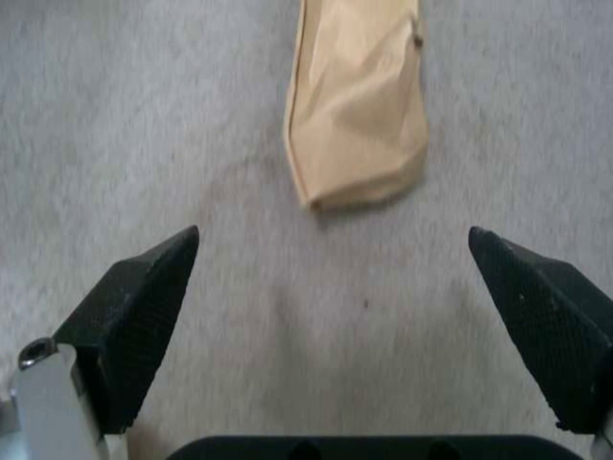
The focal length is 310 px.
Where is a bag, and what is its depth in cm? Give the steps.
Location: (358, 122)
Edges: (286, 105), (424, 105)
Span in pixels = 424 − 286 = 138 px
Physical span ≈ 7.4 cm
Depth = focal length × physical span ÷ span in pixels = 310 × 7.4 ÷ 138 = 16.6 cm
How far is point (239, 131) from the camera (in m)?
0.195
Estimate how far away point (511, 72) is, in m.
0.209
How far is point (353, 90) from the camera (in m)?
0.159
